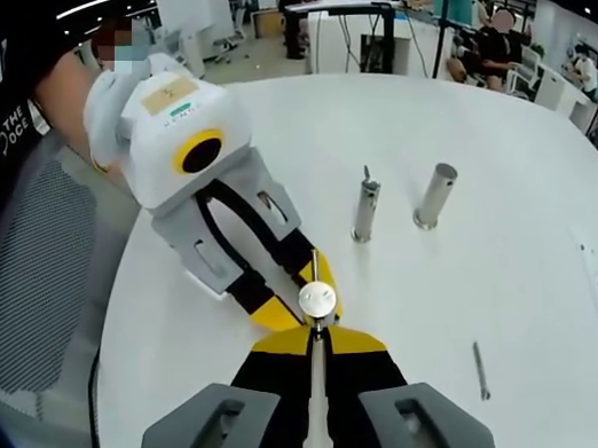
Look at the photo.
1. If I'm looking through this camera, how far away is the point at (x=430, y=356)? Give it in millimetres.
Close to 142 mm.
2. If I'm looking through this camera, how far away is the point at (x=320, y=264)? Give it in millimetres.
Close to 157 mm.
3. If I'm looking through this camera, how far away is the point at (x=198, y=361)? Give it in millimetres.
Close to 157 mm.
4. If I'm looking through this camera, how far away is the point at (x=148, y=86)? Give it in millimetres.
Close to 87 mm.
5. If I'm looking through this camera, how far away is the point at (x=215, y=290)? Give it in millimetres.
Close to 136 mm.
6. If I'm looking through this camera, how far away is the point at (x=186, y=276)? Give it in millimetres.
Close to 204 mm.
